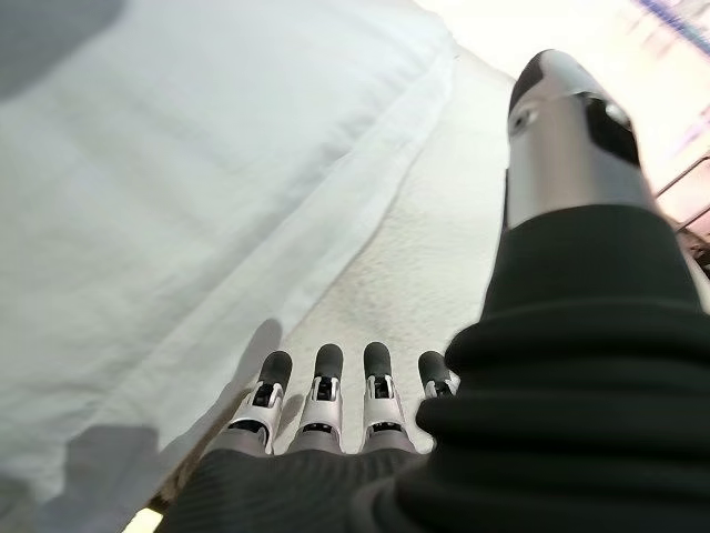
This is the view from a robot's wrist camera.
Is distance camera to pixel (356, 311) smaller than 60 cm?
yes
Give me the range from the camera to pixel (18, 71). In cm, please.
roughly 17.7 cm
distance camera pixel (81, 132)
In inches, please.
roughly 7.2 in
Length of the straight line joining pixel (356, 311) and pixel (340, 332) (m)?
roughly 0.019 m
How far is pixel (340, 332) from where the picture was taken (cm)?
roughly 24.1 cm
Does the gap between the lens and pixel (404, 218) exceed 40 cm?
no
